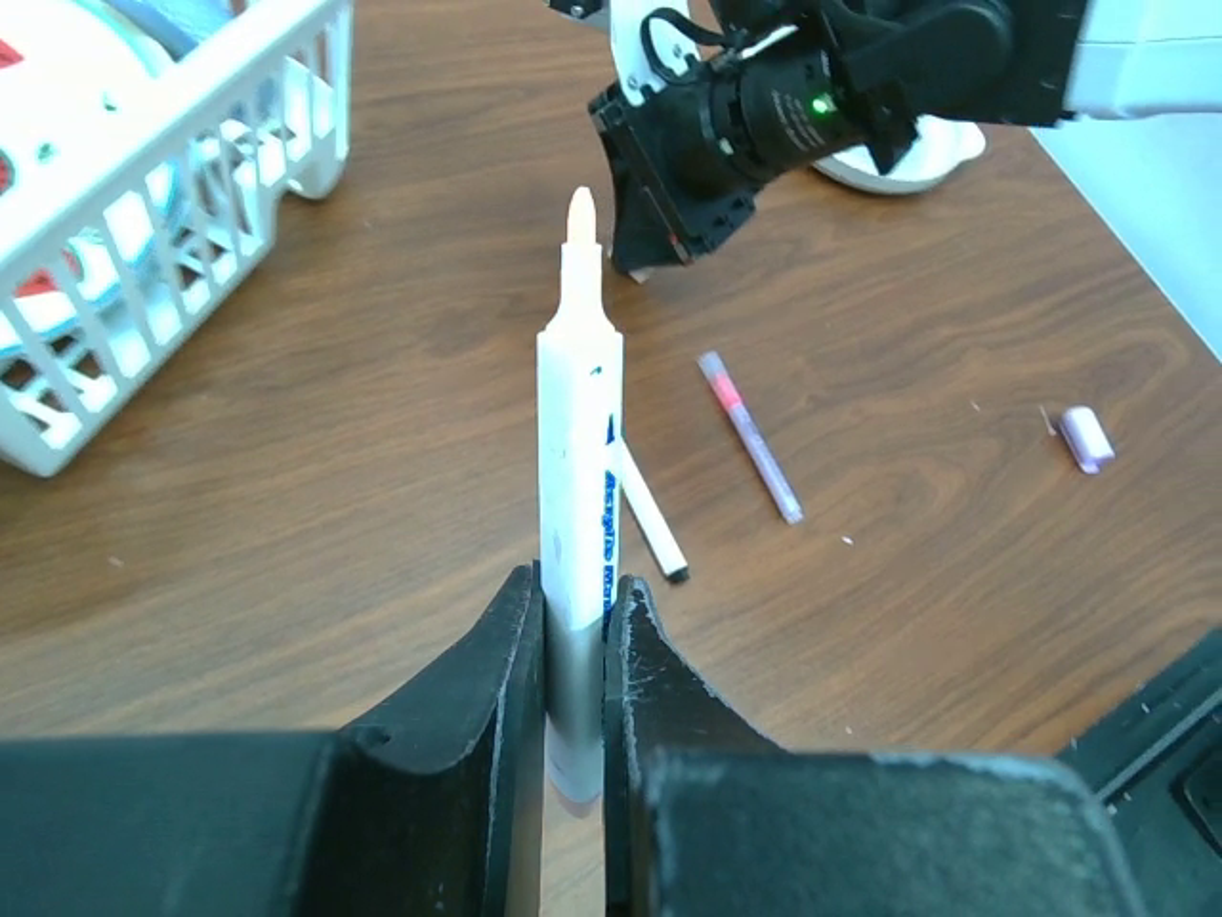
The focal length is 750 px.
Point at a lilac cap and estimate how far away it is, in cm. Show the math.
Pixel: (1083, 434)
Edge pixels: (1071, 410), (1102, 467)
Apparent size = sqrt((1102 - 1071)^2 + (467 - 410)^2) = 65 px
True size ≈ 4.5 cm
Distance from the camera = focal length * true size / apparent size = 750 * 4.5 / 65 = 51.9 cm
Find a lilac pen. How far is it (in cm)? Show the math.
Pixel: (711, 363)
Edge pixels: (705, 354), (796, 522)
Apparent size = sqrt((796 - 705)^2 + (522 - 354)^2) = 191 px
True size ≈ 12.0 cm
Distance from the camera = focal length * true size / apparent size = 750 * 12.0 / 191 = 47.1 cm
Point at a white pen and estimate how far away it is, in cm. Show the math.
Pixel: (579, 358)
Edge pixels: (539, 495), (619, 495)
Apparent size = 619 - 539 = 80 px
True size ≈ 1.2 cm
Distance from the camera = focal length * true size / apparent size = 750 * 1.2 / 80 = 11.2 cm
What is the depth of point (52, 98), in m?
0.366
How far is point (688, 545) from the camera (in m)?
0.421
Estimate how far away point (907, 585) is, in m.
0.449
